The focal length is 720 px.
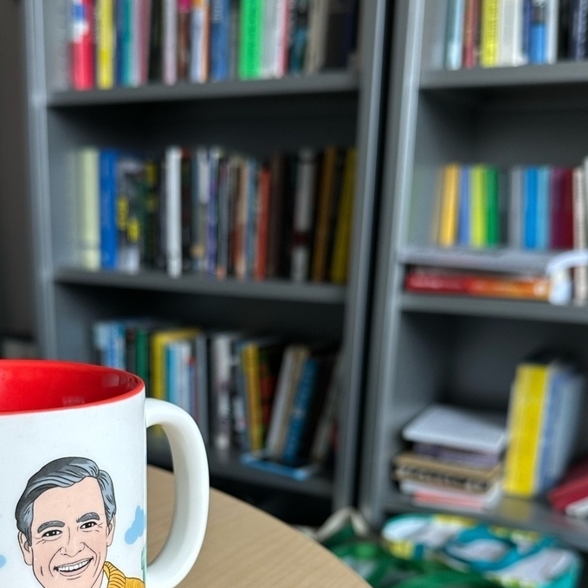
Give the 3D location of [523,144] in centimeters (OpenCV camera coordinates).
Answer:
(46, -30, 151)

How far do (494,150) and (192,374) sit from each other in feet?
2.61

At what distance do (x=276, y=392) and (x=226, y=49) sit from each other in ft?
2.30

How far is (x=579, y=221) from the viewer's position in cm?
128

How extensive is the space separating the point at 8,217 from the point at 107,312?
552 millimetres

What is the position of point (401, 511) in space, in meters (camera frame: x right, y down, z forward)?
(0.20, 0.41, 1.35)

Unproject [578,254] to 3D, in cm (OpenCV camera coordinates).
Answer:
(48, -7, 125)

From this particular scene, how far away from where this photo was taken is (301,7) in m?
1.37

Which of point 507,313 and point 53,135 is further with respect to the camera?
point 53,135

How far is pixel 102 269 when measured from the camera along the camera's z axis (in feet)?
5.05

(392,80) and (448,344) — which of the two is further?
(448,344)

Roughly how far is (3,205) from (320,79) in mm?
1172

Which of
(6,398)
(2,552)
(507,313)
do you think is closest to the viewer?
(2,552)

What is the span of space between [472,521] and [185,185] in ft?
2.86

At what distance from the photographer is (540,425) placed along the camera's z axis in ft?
4.49

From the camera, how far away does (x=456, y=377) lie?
1.62 meters

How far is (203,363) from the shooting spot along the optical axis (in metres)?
1.56

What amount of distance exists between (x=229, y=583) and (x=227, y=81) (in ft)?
3.53

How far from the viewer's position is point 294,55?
1.38m

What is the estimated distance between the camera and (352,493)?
4.49ft

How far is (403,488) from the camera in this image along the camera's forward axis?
1337 millimetres

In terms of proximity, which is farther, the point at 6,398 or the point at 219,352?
the point at 219,352

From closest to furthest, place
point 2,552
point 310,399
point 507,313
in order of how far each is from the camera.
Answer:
point 2,552
point 507,313
point 310,399
